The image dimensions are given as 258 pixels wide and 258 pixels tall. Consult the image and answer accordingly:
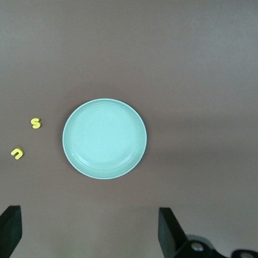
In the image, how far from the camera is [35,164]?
1.856ft

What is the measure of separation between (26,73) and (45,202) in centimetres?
33.0

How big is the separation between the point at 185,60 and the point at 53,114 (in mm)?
331

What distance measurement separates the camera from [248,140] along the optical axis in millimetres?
622

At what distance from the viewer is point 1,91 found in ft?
1.673

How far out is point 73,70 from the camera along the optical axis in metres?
0.521

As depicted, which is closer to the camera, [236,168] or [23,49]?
[23,49]

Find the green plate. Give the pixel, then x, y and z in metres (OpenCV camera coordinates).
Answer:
(104, 138), at (-0.061, 0.024, 0.570)

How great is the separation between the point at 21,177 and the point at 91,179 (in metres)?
0.179

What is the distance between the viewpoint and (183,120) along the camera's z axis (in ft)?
1.923

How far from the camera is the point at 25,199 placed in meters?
0.586

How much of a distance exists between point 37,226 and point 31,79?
0.389 m

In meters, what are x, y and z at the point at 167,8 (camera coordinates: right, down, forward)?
(0.084, -0.265, 0.516)

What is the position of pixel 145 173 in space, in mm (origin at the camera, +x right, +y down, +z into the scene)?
(41, 114, 609)

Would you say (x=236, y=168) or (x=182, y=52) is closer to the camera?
(x=182, y=52)

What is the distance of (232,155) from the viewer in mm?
626

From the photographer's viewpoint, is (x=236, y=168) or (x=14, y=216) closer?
(x=14, y=216)

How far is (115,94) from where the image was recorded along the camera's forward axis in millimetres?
548
